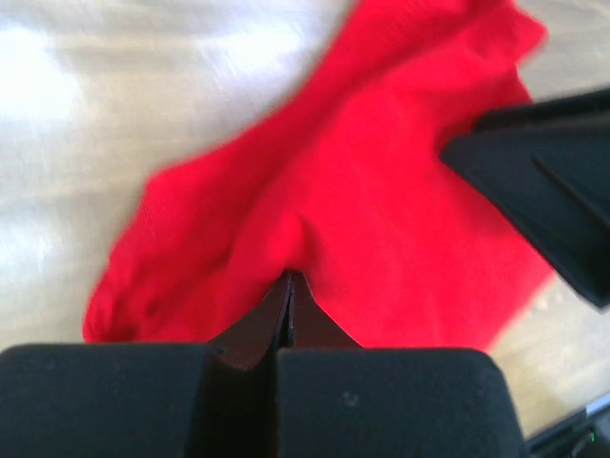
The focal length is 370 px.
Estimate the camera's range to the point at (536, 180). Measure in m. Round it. 0.13 metres
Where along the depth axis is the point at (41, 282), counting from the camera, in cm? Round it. 14 centimetres
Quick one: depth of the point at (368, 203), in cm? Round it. 16 centimetres
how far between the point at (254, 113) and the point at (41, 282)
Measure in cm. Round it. 11 centimetres
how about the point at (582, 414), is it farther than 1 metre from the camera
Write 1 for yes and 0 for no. 0
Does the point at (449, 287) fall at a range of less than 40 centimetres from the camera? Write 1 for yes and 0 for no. 1
